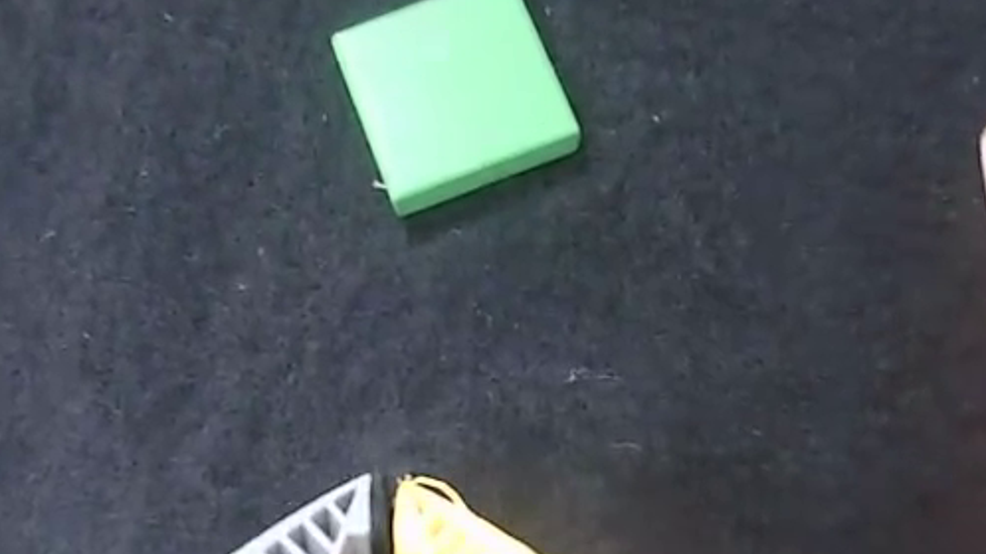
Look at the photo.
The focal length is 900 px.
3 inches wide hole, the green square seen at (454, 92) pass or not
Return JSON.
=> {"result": true}
